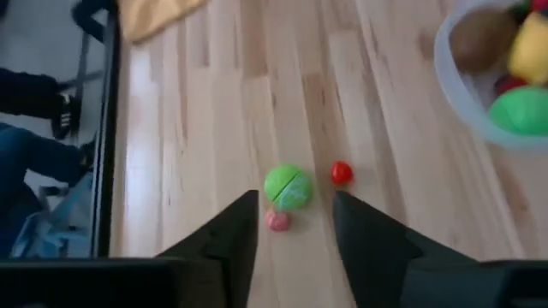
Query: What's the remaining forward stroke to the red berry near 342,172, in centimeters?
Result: 17 centimeters.
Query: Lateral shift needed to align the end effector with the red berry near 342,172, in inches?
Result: Right by 2 inches.
